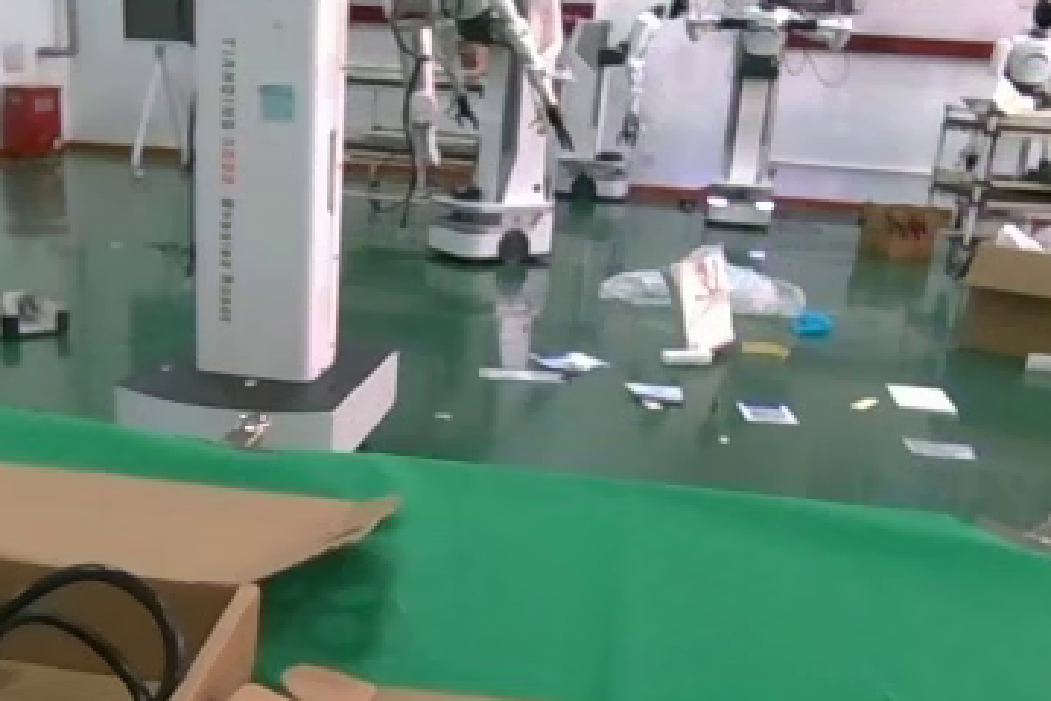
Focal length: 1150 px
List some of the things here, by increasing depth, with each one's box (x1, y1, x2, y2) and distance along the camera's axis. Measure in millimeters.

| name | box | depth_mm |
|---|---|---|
| clear plastic bag | [598, 266, 809, 318] | 5017 |
| red box | [0, 85, 61, 158] | 6858 |

